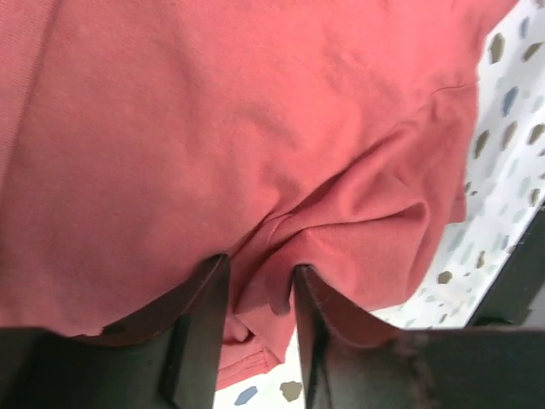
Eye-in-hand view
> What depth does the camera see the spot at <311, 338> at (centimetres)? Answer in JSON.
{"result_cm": 8.4}
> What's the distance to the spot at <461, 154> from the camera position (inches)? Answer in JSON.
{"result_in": 7.2}
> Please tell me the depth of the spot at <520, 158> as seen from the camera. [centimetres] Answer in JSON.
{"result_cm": 25.0}
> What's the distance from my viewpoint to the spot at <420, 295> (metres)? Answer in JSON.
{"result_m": 0.256}
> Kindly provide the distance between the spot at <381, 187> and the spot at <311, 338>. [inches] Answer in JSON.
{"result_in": 3.9}
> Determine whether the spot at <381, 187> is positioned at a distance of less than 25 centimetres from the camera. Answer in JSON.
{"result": true}
